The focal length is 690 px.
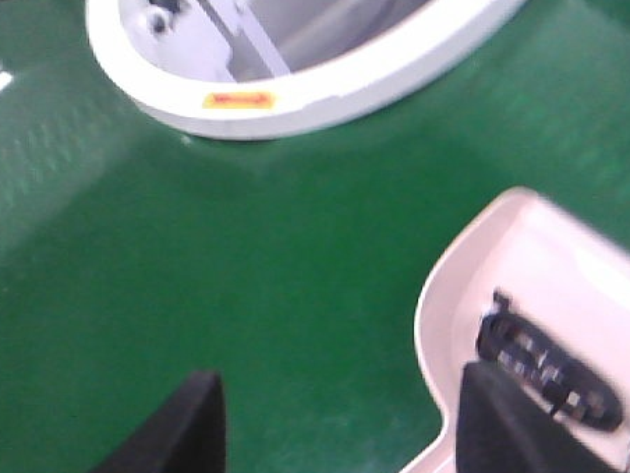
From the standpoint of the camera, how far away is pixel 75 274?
664 millimetres

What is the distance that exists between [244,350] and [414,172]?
0.198 m

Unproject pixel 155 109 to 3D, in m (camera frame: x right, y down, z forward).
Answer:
(-0.156, -0.124, 0.680)

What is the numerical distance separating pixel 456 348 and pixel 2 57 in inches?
29.43

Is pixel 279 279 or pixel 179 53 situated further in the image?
pixel 179 53

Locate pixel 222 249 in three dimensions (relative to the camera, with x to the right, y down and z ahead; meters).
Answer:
(-0.082, 0.011, 0.607)

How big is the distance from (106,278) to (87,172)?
14.5 cm

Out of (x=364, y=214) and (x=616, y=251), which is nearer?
(x=616, y=251)

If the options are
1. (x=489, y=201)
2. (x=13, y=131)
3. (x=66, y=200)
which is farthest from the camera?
(x=13, y=131)

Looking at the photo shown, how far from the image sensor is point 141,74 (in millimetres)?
712

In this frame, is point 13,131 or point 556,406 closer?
point 556,406

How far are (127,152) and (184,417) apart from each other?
0.655 meters

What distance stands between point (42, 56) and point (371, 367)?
2.085 feet

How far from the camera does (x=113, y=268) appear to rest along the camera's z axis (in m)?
0.648

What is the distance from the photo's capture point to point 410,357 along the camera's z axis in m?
0.484

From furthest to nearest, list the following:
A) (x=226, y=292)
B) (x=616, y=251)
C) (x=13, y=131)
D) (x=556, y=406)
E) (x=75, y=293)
(x=13, y=131)
(x=75, y=293)
(x=226, y=292)
(x=616, y=251)
(x=556, y=406)

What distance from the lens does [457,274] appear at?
471mm

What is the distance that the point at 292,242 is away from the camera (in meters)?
0.579

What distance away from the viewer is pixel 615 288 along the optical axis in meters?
0.449

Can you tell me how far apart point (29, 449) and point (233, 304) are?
20.5 centimetres

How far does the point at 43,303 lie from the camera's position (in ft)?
2.170

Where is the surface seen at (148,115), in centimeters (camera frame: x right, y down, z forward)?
(-17.6, -12.8, 73.7)

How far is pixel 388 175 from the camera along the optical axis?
1.874ft
